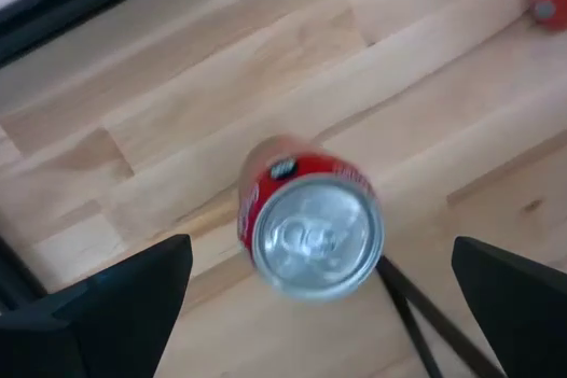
(1) I need to know whether the red can at pixel <310, 225> is less than 6 cm from the hand's fingertips.
Solution: Yes
